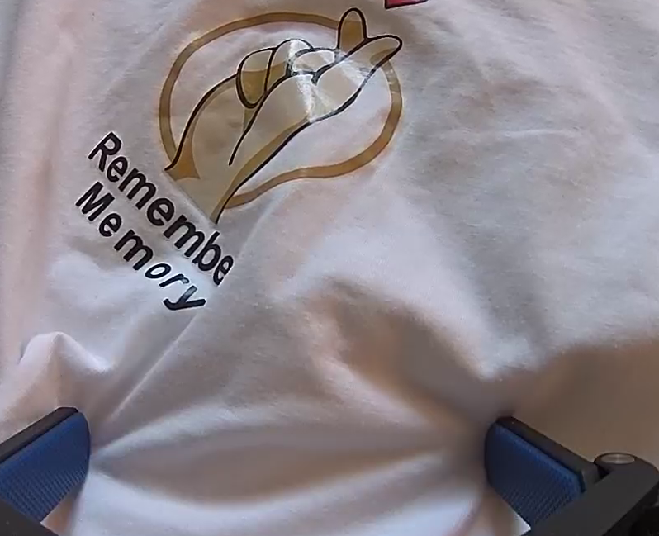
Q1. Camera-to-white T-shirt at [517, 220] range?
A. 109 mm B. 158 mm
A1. B.

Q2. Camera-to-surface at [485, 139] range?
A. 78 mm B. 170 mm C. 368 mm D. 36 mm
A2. B.

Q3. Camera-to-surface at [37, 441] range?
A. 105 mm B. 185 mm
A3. A.

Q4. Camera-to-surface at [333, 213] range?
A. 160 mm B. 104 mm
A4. A.

